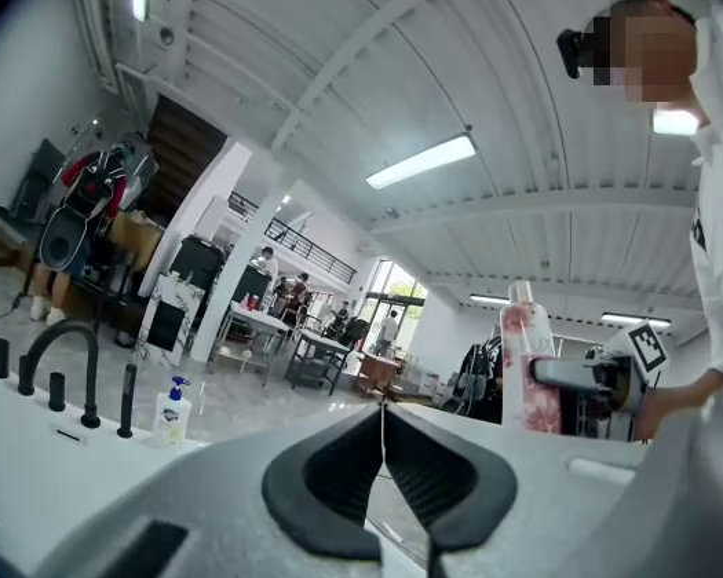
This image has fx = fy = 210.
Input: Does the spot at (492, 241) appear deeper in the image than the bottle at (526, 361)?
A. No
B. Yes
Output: B.
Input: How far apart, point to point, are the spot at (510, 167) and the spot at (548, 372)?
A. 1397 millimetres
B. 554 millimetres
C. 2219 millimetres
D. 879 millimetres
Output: C.
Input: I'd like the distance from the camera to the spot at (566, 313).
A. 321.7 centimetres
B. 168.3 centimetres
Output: A.
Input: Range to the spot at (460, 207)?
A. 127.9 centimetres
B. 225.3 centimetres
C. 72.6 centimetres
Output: B.
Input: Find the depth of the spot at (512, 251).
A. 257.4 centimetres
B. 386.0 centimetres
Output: A.
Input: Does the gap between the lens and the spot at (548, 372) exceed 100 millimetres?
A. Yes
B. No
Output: A.
